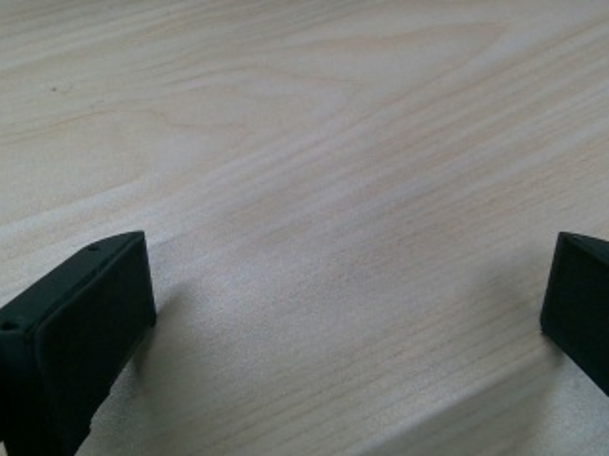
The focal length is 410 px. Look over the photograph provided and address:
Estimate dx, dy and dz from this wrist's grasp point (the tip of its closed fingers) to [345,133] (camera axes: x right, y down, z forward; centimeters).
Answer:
(0.1, -3.5, 0.8)

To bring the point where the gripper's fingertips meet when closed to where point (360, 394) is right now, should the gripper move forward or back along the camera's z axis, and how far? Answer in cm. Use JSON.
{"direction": "back", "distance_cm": 2.3}

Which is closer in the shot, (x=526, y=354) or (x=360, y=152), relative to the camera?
(x=526, y=354)

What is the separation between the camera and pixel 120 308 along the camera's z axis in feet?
0.245

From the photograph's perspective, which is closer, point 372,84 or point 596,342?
point 596,342

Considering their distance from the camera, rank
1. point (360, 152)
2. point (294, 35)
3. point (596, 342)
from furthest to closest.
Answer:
1. point (294, 35)
2. point (360, 152)
3. point (596, 342)

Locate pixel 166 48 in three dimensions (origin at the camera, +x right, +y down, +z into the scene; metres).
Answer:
(-0.046, -0.060, 0.138)

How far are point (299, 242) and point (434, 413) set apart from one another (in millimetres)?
50

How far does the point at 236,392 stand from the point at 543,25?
0.153 meters

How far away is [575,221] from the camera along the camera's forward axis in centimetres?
10.8

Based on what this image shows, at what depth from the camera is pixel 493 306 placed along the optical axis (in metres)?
0.098

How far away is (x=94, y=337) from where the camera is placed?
0.222ft

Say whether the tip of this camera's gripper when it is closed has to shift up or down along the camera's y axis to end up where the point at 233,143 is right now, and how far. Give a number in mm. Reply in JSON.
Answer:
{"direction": "up", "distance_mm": 32}

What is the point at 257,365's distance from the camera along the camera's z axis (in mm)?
94

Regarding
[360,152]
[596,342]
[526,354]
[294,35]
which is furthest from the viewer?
[294,35]

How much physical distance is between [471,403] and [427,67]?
10.0 cm

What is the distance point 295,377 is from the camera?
92mm

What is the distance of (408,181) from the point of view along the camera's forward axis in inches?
4.49

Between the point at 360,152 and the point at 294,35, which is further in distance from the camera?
the point at 294,35

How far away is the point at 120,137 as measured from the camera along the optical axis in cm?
12.2

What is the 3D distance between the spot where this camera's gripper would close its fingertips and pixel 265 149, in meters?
0.038

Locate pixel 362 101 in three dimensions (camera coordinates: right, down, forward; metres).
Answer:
(0.018, -0.039, 0.127)

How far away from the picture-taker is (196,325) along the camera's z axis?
9.8 centimetres

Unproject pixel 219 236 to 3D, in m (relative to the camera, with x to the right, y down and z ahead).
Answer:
(-0.022, 0.002, 0.108)

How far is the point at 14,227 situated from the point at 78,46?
68mm

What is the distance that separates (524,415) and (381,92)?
0.095 metres
